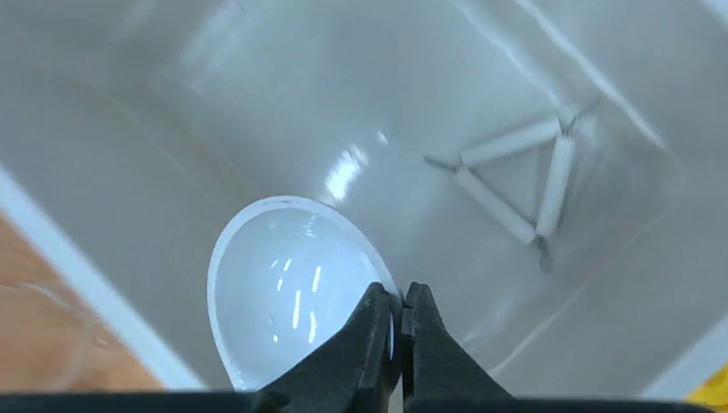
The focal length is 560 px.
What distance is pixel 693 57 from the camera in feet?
0.64

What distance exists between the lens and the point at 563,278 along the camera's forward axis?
301mm

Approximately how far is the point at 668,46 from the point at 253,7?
22.5 centimetres

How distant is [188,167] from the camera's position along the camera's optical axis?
0.33m

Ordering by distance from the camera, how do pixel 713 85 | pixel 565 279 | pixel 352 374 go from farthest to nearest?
pixel 565 279 > pixel 713 85 > pixel 352 374

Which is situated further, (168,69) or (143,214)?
(168,69)

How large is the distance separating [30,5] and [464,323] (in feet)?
0.83

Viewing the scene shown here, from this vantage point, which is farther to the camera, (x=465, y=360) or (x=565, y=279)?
(x=565, y=279)

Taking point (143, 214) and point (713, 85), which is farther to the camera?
point (143, 214)

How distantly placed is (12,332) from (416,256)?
25.5cm

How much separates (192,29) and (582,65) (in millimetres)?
222

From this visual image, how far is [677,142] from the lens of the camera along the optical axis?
258 millimetres

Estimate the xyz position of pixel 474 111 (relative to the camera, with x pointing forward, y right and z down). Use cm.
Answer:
(30.8, 6.2, -5.3)

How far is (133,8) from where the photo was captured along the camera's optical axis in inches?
11.57

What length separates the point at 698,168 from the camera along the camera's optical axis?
9.57 inches

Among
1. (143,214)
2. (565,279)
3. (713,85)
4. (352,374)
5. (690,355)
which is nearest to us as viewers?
(352,374)

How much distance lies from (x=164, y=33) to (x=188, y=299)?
18.0 cm

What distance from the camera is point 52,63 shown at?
10.73 inches

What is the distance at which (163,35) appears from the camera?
333 mm

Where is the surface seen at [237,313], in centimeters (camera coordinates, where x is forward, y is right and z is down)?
(16.1, -3.5, 3.0)

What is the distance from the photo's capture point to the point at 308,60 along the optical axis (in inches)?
12.80

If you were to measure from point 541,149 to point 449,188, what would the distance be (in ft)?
0.18

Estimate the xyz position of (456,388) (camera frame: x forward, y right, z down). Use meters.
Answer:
(0.077, 0.013, 0.026)
